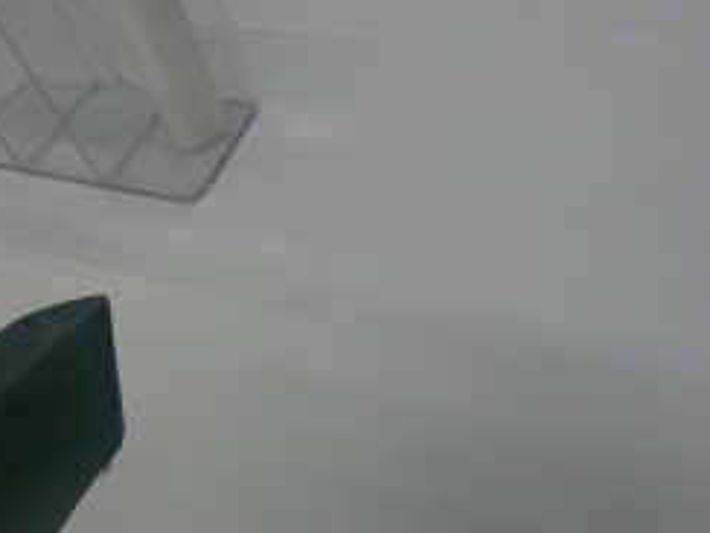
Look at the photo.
[request] Identify whichever of the point at (397, 59) and the point at (158, 482) lies farther from the camera.
[reply] the point at (397, 59)
[request] Identify whichever of the point at (21, 170) and the point at (82, 283) lies farther from the camera.
[reply] the point at (21, 170)
[request] Depth estimate for the point at (146, 199), please.
[reply] 245mm
[request] Work out how far the point at (449, 56) is from the camera's viewpoint.
[reply] 271mm
[request] What distance is there between the point at (158, 482) and the point at (21, 170)?
[reply] 160mm
